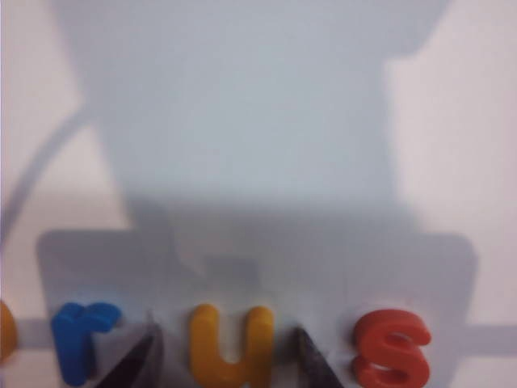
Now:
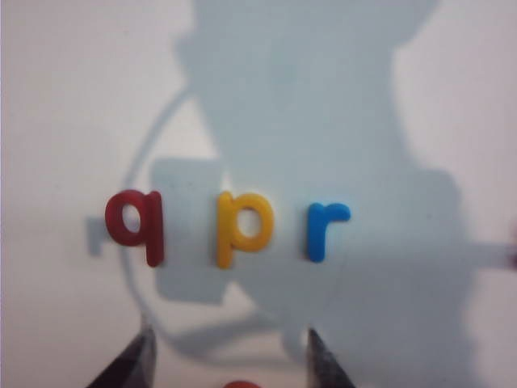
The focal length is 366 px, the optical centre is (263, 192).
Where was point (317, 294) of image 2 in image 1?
out of view
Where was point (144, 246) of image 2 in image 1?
out of view
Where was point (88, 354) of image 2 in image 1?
out of view
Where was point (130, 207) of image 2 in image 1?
out of view
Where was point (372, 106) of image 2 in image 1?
[129, 170]
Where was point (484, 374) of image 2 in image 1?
out of view
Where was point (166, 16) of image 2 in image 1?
out of view
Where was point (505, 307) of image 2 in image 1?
out of view
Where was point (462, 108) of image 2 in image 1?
[258, 174]
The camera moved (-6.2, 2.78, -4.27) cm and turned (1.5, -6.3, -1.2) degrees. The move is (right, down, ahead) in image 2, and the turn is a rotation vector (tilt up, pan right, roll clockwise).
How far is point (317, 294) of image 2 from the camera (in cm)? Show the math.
Same point in image 1: out of view, so can't triangulate
Depth by eye ≈ 15.5 cm
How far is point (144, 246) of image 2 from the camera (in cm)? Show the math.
Same point in image 1: out of view, so can't triangulate
Depth by eye ≈ 15.9 cm
